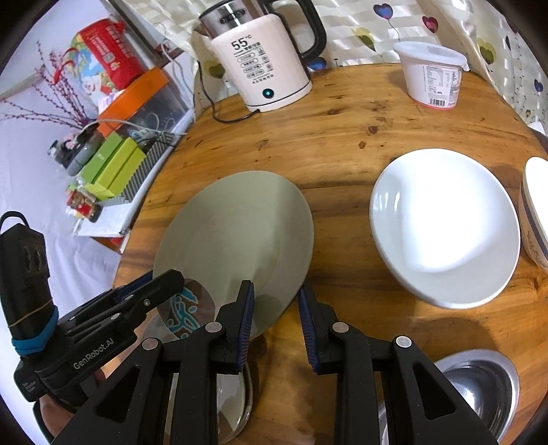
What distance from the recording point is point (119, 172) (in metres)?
0.415

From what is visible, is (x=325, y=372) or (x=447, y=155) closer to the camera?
(x=325, y=372)

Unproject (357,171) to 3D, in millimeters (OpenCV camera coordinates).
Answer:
(89, -65, 205)

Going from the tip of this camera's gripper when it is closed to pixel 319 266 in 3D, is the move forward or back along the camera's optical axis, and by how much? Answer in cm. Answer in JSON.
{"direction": "forward", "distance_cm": 4.6}

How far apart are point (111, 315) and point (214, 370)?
3.61 inches

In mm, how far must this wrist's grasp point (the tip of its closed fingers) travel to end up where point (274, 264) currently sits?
17

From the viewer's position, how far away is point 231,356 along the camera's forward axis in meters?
0.066

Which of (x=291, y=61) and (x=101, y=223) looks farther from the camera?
(x=101, y=223)

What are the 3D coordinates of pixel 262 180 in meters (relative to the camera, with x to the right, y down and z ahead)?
(-0.009, -0.042, 0.167)

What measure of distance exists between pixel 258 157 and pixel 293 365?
0.843 feet

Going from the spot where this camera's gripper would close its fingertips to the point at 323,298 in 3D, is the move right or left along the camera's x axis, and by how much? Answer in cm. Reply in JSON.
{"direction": "right", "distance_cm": 3.9}

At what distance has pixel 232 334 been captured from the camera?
0.075 meters

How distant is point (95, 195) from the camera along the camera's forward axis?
0.536 metres

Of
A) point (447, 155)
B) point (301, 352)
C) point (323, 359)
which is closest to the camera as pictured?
point (323, 359)

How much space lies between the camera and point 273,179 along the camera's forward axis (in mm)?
161

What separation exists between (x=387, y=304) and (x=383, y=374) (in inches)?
3.38

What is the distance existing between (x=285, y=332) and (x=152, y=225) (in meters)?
0.290

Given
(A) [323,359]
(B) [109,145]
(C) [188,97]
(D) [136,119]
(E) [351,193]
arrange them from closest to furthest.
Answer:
(A) [323,359] → (E) [351,193] → (B) [109,145] → (D) [136,119] → (C) [188,97]

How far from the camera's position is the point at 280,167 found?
0.831 feet

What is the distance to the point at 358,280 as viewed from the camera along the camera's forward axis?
15.6cm

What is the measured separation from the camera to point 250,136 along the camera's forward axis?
323mm

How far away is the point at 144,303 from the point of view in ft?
0.400

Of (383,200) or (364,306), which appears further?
(364,306)

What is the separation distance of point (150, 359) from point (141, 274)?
0.275m

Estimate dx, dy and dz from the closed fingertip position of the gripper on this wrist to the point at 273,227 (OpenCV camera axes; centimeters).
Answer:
(-0.1, -4.0, 2.1)

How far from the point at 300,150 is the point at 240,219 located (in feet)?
0.469

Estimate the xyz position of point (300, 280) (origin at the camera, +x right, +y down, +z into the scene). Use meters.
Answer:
(0.015, 0.027, 0.115)
